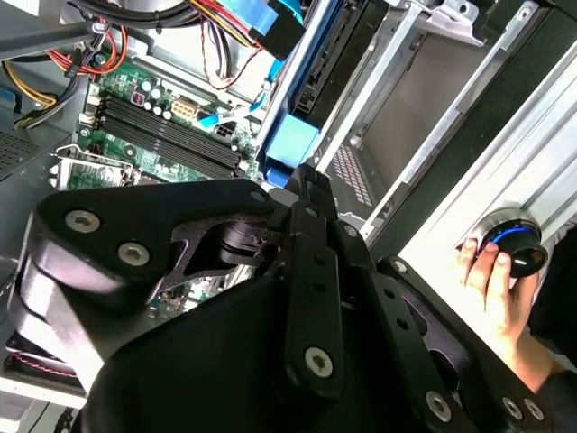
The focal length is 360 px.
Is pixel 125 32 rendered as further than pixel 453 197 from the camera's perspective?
No

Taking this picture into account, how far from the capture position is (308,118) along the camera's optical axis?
194 mm

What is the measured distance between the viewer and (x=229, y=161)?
13.71 inches

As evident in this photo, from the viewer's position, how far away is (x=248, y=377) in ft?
0.207

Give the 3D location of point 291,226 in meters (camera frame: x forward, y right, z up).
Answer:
(0.108, 0.001, -0.004)

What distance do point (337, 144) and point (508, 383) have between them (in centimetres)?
14.2

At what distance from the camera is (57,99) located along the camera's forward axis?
30.4 centimetres

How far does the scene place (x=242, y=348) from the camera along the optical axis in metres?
0.068

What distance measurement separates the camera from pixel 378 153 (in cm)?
30.1

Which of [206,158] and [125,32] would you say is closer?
[125,32]

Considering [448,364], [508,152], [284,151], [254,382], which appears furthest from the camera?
[508,152]

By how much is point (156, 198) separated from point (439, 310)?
87 mm

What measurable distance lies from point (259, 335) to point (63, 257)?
40 millimetres

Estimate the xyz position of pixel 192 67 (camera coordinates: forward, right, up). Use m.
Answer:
(0.318, -0.085, 0.132)

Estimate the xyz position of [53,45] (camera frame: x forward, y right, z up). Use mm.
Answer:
(234, -155, 112)

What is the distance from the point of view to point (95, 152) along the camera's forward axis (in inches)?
13.50

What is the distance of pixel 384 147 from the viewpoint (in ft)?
0.963

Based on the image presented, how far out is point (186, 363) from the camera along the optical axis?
60 mm

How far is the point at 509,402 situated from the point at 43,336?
0.352 feet

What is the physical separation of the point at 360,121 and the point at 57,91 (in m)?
0.286

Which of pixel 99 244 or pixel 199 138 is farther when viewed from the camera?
pixel 199 138

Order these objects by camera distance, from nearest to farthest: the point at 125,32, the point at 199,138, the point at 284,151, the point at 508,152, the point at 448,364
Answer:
the point at 448,364 < the point at 284,151 < the point at 125,32 < the point at 199,138 < the point at 508,152

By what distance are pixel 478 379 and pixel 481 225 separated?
1.209 ft
